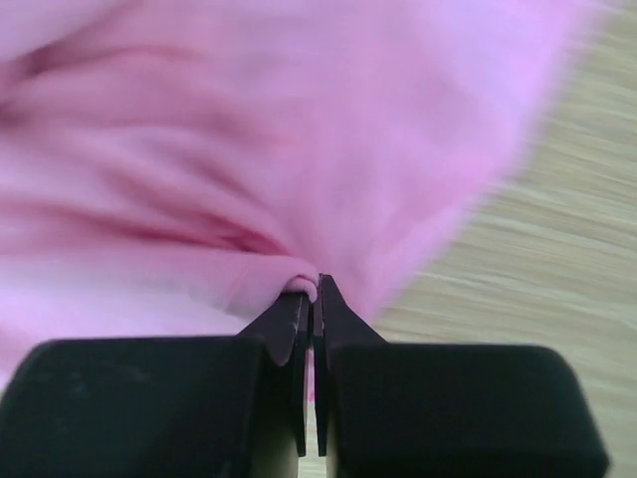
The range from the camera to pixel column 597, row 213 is 18.9 centimeters.
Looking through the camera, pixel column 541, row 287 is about 19.8 centimeters away.
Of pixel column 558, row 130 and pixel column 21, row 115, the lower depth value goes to pixel column 21, row 115.
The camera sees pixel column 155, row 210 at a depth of 15.6 centimeters.
